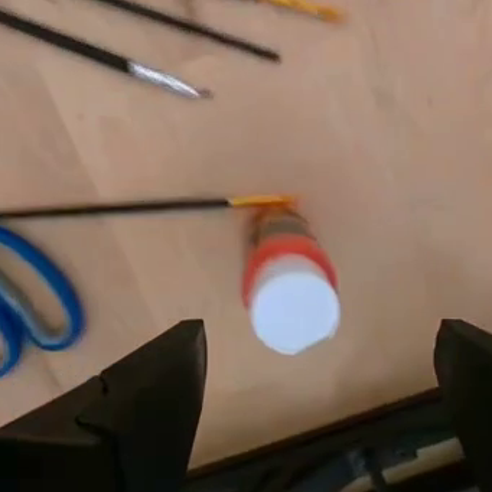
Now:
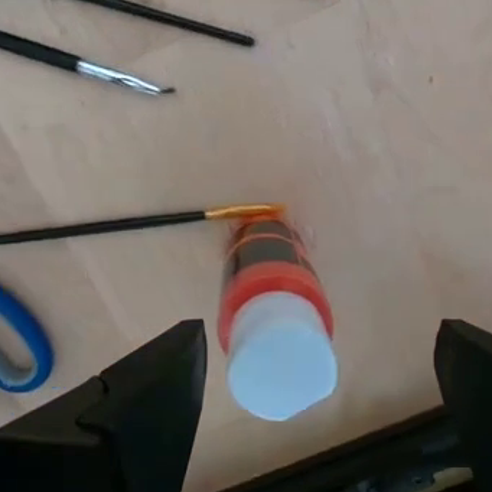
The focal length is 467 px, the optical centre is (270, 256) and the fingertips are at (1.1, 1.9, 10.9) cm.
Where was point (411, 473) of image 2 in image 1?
[397, 445]
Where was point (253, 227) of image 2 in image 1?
[270, 214]
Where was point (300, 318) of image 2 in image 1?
[310, 273]
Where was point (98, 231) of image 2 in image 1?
[133, 211]
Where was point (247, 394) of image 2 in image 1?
[268, 329]
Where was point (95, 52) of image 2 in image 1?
[144, 56]
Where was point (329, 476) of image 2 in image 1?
[323, 447]
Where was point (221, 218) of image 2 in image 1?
[242, 207]
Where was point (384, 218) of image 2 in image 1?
[385, 217]
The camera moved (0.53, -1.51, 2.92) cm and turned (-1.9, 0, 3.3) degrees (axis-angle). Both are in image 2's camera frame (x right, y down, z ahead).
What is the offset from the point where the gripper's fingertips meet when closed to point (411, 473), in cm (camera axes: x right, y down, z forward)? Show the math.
In image 1: (397, 445)
Lens distortion: small
Corrected for the turn = (397, 445) rotated by (1.9, 0, -3.3) degrees = (406, 420)
Parallax in y = 420 - 473 = -53 px
Pixels from centre = 420 - 256 = 164 px
Depth = (focal length * move down - pixels from centre * move ahead) / parallax = (467 * (-1.51) - 164 * 2.92) / (-53) = (-705.17 - 478.88) / (-53) = -1184.05 / (-53) = 22.3 cm
Right of the camera: about 6.8 cm
Down from the camera: about 10.5 cm
From the fingertips = (right, down, depth) - fingertips = (6.8, 10.5, 22.3) - (1.1, 1.9, 10.9) = (5.7, 8.6, 11.4) cm
Between the fingers? no
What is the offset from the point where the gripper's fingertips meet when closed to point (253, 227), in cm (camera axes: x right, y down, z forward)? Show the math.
In image 1: (270, 214)
Lens distortion: small
Corrected for the turn = (270, 214) rotated by (1.9, 0, -3.3) degrees = (267, 198)
Parallax in y = 198 - 227 = -29 px
Pixels from centre = 198 - 256 = -58 px
Depth = (focal length * move down - pixels from centre * move ahead) / parallax = (467 * (-1.51) - (-58) * 2.92) / (-29) = (-705.17 - (-169.36)) / (-29) = -535.81 / (-29) = 18.5 cm
Right of the camera = (x - centre x) * depth / focal length = (253 - 270) * 18.5 / 467 = -0.7 cm
Down from the camera = (y - centre y) * depth / focal length = (227 - 256) * 18.5 / 467 = -1.1 cm
From the fingertips = (right, down, depth) - fingertips = (-0.7, -1.1, 18.5) - (1.1, 1.9, 10.9) = (-1.8, -3.0, 7.6) cm
Between the fingers? no
